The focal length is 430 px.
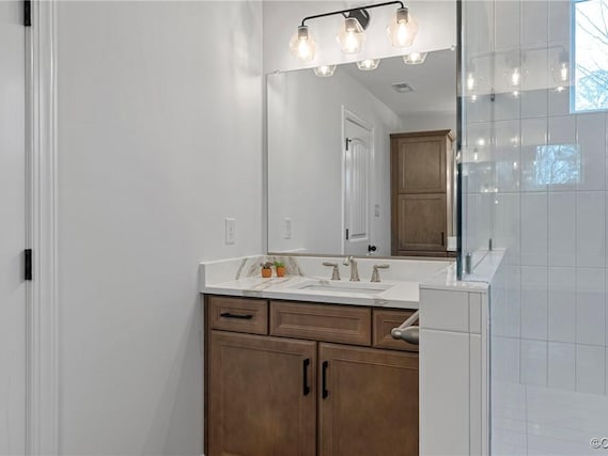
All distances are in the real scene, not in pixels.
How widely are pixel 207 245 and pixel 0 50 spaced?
1069 millimetres

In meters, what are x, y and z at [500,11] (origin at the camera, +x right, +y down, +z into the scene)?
(0.81, -0.89, 1.75)

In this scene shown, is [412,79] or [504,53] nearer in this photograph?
[504,53]

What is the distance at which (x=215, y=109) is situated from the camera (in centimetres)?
206

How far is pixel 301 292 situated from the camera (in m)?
1.81

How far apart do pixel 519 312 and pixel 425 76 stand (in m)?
1.19

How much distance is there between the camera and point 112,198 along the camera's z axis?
156 cm

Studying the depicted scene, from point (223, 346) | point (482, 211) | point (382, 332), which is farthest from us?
point (223, 346)

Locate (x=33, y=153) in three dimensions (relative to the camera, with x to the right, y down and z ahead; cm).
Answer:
(-80, -22, 130)

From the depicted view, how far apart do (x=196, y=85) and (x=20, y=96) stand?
0.79 meters

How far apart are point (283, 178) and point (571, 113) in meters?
1.41

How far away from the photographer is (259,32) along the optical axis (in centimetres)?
243

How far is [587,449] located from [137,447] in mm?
1610

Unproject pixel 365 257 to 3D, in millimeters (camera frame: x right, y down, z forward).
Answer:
(325, 156, 2238)

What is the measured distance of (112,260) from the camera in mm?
1560

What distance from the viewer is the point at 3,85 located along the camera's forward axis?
48.7 inches

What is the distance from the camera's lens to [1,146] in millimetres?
1231

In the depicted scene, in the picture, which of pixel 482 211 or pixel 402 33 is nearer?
pixel 482 211

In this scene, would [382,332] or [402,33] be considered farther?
[402,33]

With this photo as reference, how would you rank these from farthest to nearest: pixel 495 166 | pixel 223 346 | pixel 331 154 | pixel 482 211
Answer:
pixel 331 154 > pixel 223 346 > pixel 495 166 > pixel 482 211

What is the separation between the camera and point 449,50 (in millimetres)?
2037

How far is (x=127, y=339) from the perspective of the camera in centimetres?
162

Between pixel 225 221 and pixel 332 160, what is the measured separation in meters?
0.67
